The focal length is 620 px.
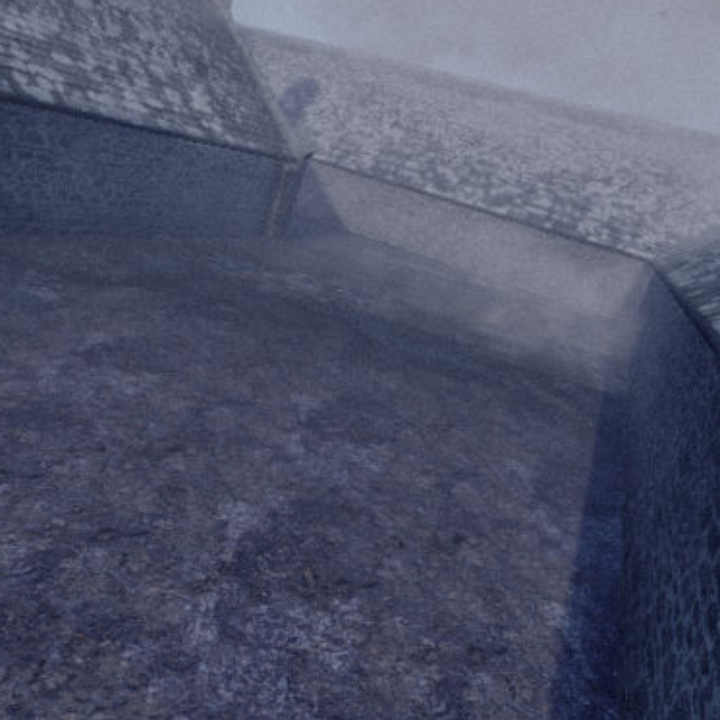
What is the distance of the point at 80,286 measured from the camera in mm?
11367

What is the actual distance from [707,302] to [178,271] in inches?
425

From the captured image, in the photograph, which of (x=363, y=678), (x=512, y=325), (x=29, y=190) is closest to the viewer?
(x=363, y=678)

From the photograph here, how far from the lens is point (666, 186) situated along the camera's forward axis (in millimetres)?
28731

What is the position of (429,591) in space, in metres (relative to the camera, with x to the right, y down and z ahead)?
(0.65, 2.20, 5.85)

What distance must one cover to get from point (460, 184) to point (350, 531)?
25899 mm

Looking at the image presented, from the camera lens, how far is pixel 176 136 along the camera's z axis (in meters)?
16.5

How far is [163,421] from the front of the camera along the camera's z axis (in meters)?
7.47

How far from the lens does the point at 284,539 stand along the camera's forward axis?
19.6 feet

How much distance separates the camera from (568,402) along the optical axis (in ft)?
43.4

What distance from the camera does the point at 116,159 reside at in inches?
595

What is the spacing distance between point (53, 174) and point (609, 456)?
507 inches

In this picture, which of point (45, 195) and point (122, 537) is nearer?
point (122, 537)

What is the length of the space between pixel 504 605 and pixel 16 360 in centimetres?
660

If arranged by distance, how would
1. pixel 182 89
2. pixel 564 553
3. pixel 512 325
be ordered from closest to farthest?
1. pixel 564 553
2. pixel 182 89
3. pixel 512 325

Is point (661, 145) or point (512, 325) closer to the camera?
point (512, 325)

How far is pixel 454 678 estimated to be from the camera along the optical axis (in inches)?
193

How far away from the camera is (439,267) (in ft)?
91.1

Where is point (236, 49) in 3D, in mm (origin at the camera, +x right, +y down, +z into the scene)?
(-4447, -11100, 22114)

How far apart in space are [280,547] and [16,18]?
13257 mm

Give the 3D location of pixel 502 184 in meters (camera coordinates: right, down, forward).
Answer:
(6.73, -8.32, 29.55)

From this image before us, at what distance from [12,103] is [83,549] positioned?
35.6 feet

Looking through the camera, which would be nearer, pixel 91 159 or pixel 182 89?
pixel 91 159
